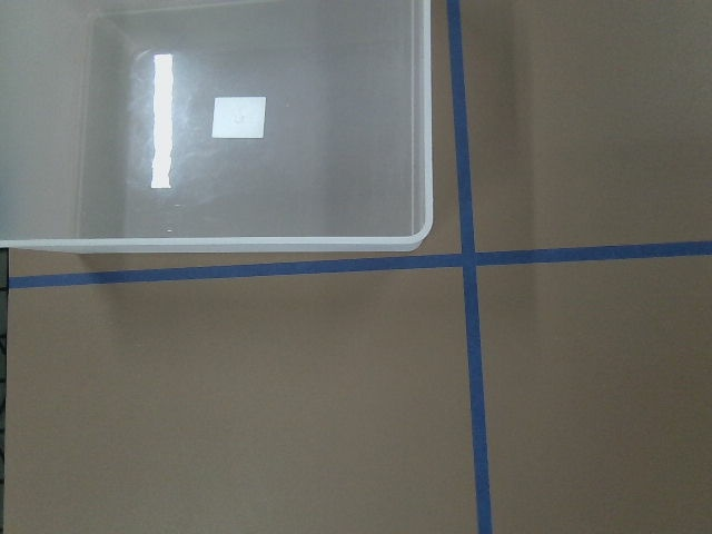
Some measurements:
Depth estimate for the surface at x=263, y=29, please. Along the camera's viewing axis, the surface at x=263, y=29 is 43.4 centimeters out.
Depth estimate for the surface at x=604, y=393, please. Along the camera's viewing axis, the surface at x=604, y=393 is 36.9 centimeters out.
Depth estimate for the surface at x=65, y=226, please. Along the camera's viewing axis, the surface at x=65, y=226 is 44.0 centimeters out.
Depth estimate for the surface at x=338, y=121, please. Along the camera's viewing axis, the surface at x=338, y=121 is 41.7 centimeters out.
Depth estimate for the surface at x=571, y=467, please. Along the camera's viewing axis, the surface at x=571, y=467 is 36.8 centimeters out.
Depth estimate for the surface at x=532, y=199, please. Along the camera's viewing axis, the surface at x=532, y=199 is 38.9 centimeters out.
